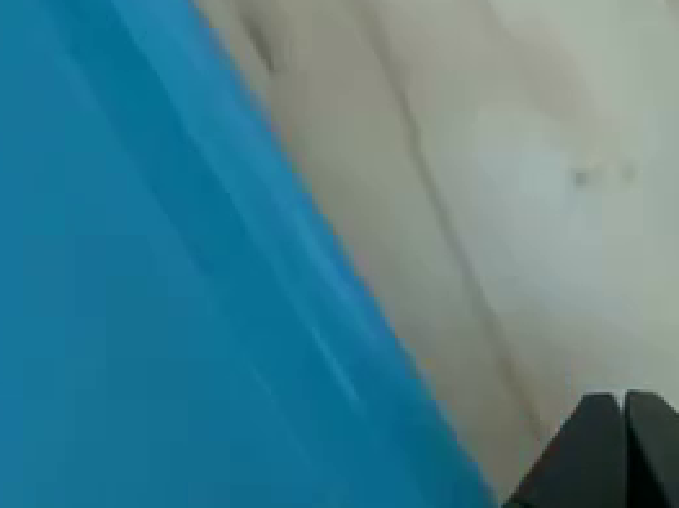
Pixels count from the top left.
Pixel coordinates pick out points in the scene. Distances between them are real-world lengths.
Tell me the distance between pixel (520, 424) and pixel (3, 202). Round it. 9 centimeters
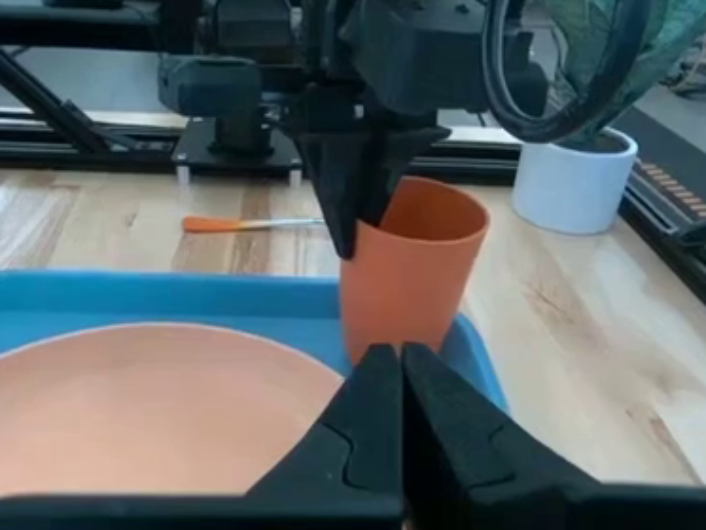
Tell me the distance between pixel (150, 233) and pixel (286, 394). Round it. 23 centimeters
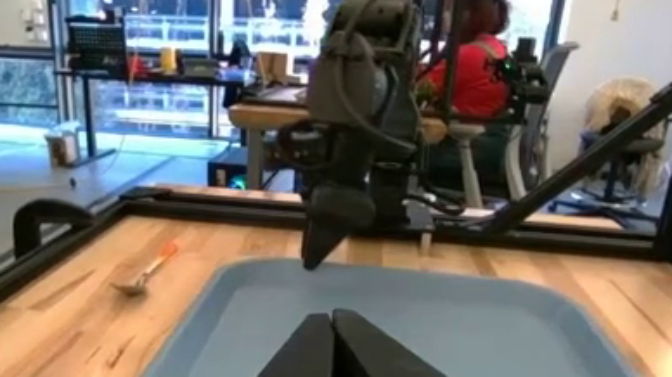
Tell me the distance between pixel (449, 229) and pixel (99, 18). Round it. 450 centimeters
